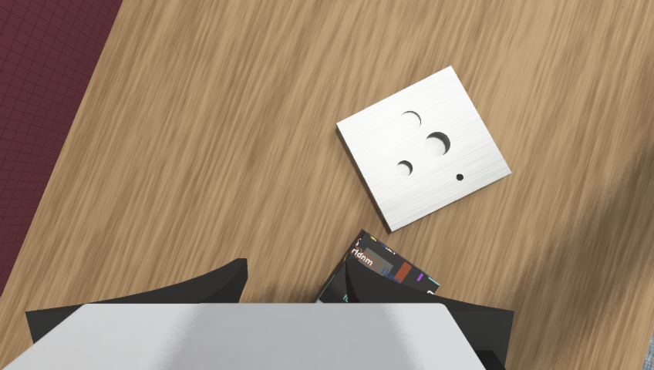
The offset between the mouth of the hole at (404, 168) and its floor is 0.9 cm.
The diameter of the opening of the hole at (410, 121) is 2.0 cm.
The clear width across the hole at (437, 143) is 2.2 cm.
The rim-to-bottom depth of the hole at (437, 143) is 1.1 cm.
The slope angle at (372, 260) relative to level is 0°.
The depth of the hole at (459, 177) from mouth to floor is 1.1 cm.
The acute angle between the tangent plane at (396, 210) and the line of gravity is 90°.
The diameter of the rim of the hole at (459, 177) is 0.6 cm.
